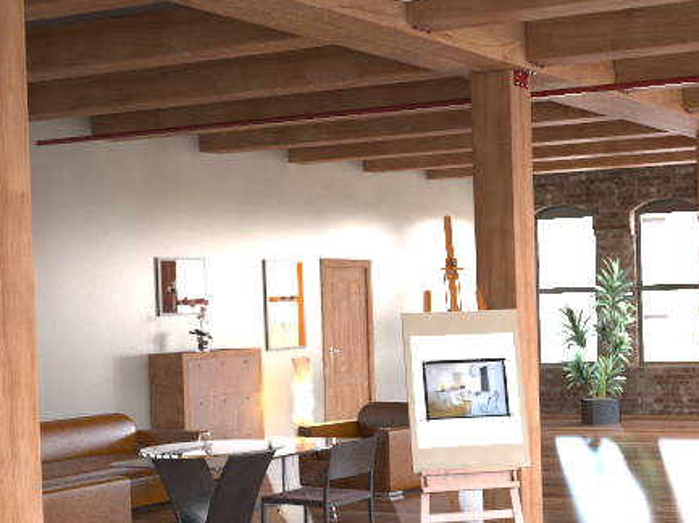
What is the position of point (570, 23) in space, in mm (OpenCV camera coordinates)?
(1373, -1479, 8859)

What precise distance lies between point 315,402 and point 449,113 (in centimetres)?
429

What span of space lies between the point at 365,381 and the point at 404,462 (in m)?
4.58

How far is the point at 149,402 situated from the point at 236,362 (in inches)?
37.0

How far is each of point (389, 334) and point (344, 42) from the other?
9.14 metres

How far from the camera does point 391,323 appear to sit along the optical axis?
17024 millimetres

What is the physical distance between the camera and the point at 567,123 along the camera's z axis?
12315 millimetres

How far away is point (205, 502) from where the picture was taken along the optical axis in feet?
24.6

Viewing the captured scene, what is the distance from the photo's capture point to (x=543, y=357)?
757 inches

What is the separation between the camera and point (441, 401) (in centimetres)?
829

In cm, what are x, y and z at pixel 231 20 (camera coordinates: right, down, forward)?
(-66, -138, 843)

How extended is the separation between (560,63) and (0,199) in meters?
4.63

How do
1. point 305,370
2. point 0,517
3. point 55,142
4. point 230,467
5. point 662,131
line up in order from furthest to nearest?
1. point 305,370
2. point 662,131
3. point 55,142
4. point 230,467
5. point 0,517

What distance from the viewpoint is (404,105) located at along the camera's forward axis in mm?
10463

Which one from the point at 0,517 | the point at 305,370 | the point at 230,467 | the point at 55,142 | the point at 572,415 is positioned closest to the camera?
the point at 0,517

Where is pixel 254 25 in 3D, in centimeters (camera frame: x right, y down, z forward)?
(-53, -134, 835)

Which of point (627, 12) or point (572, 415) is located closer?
point (627, 12)

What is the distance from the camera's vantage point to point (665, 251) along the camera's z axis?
18311 mm

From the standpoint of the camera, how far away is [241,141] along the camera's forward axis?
45.6ft

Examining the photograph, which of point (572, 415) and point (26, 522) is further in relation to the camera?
point (572, 415)

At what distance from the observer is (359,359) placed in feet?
54.0

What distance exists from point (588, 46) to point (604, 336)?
30.8 ft
